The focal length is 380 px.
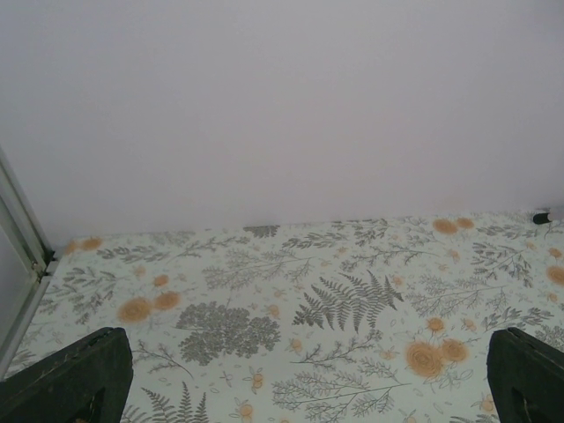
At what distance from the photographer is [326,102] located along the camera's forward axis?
51.2 cm

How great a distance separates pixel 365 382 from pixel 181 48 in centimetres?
43.8

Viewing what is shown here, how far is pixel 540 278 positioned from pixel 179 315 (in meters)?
0.516

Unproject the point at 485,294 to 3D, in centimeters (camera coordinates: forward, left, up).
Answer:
(51.9, -28.6, -11.7)

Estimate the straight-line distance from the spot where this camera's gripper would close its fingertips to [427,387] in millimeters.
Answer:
392

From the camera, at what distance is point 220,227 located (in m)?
0.628

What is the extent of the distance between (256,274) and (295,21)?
0.333 meters

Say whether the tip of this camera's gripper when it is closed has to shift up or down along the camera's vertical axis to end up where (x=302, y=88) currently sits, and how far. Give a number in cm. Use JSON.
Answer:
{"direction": "up", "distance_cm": 19.4}

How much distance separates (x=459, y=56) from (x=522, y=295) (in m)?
0.341

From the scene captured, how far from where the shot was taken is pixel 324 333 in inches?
18.53

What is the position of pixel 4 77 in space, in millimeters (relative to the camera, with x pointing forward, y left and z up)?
(454, 320, 154)

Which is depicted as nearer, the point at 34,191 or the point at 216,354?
the point at 216,354

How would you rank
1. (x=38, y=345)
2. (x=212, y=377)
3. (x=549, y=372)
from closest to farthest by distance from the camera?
1. (x=549, y=372)
2. (x=212, y=377)
3. (x=38, y=345)

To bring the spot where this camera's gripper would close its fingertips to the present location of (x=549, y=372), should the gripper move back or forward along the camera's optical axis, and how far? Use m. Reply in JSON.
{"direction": "back", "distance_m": 0.027}

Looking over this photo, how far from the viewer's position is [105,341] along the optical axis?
87 mm

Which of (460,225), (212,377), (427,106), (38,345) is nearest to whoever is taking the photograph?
(212,377)

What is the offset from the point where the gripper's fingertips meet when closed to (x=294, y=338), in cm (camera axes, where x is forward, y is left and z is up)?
(37.0, -0.9, -12.1)

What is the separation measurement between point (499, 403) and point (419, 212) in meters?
0.597

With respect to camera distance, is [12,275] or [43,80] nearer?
[43,80]

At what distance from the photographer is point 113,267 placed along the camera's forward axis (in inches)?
21.94

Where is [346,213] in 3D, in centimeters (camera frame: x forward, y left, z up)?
(63.7, -10.9, -0.4)

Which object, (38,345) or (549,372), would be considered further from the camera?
(38,345)

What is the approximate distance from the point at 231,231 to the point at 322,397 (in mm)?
299

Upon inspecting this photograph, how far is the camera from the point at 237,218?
61.9 cm

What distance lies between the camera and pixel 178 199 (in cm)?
58.5

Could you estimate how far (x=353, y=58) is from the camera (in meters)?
0.478

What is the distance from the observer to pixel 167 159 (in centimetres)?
54.2
